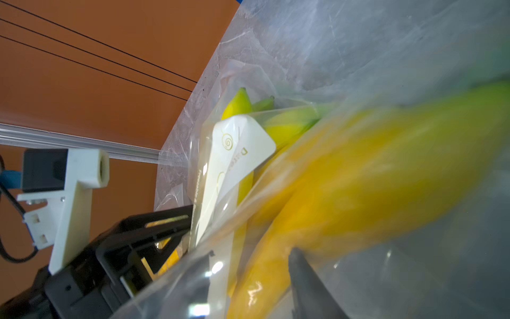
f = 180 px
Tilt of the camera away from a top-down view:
53 deg
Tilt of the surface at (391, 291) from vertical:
90 deg
